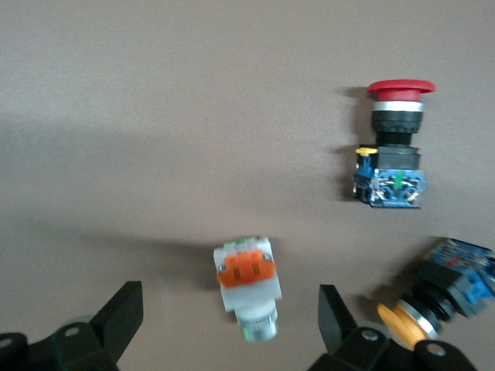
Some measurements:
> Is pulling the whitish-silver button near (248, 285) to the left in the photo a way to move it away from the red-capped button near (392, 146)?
yes
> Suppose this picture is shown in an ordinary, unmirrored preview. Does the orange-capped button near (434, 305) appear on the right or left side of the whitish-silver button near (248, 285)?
right
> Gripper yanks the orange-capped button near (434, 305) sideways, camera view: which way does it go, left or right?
left
